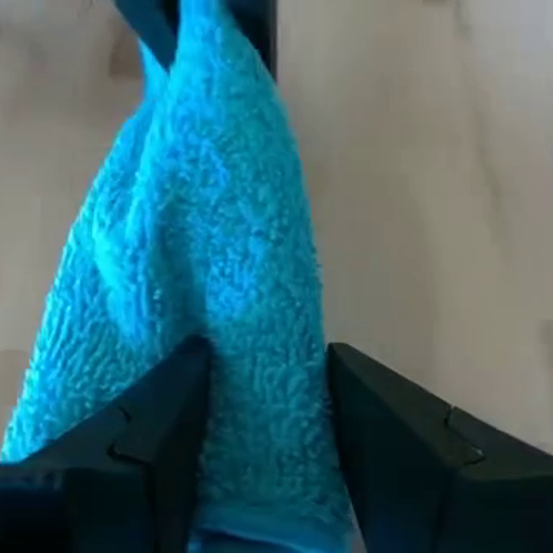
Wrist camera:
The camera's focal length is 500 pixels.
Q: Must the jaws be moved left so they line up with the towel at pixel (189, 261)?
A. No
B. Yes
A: B. Yes
